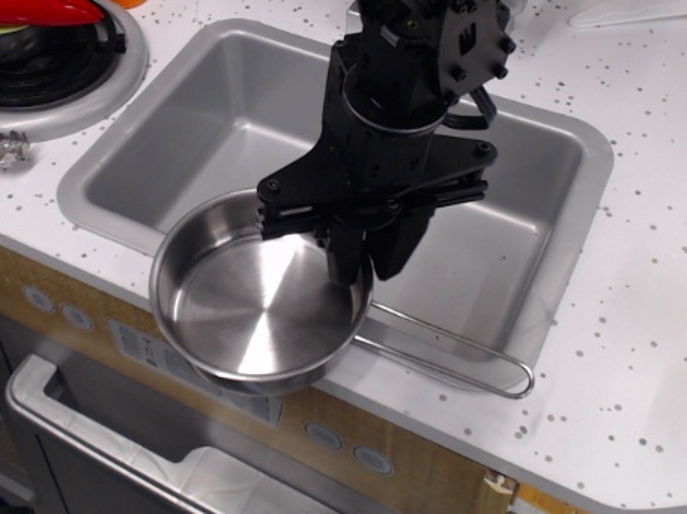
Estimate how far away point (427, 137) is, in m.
0.350
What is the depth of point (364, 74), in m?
0.335
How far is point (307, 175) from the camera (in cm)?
36.9
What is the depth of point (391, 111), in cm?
33.1
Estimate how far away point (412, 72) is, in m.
0.313
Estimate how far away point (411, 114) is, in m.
0.330
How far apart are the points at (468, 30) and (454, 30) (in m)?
0.024
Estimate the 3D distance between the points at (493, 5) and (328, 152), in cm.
10.5
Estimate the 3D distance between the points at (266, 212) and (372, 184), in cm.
4.5
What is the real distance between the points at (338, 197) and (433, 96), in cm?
6.0
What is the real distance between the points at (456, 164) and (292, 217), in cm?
7.1
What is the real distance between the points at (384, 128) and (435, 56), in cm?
3.9
